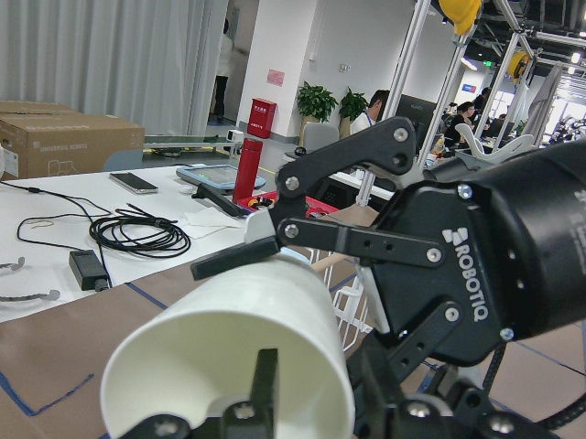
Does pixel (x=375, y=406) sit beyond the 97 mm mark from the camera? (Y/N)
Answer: Y
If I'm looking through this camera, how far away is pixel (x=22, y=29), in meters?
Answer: about 3.036 m
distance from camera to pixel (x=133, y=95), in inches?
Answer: about 156.4 in
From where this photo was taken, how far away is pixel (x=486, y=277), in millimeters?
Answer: about 177 mm
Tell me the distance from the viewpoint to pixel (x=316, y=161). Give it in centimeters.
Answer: about 17.3 cm
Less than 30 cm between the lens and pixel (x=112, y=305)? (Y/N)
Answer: N
